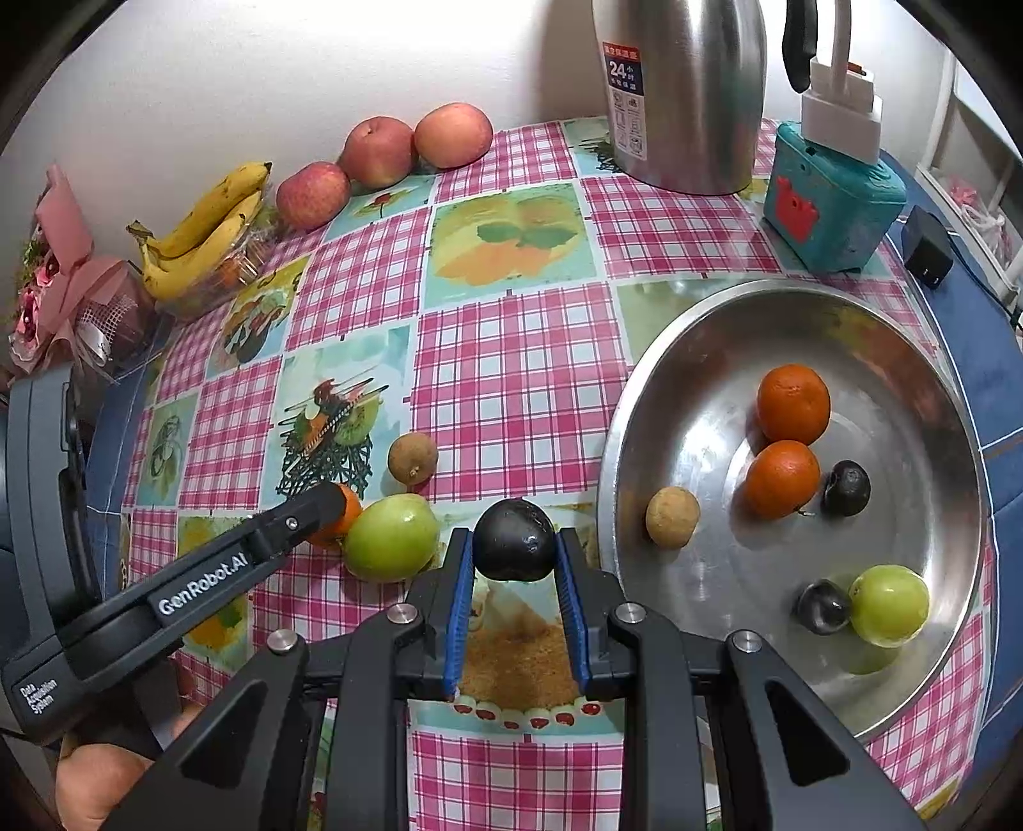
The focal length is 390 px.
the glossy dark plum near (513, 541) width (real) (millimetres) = 25
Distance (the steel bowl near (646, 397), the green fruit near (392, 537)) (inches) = 5
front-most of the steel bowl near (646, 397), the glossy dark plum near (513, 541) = glossy dark plum
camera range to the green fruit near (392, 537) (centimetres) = 16
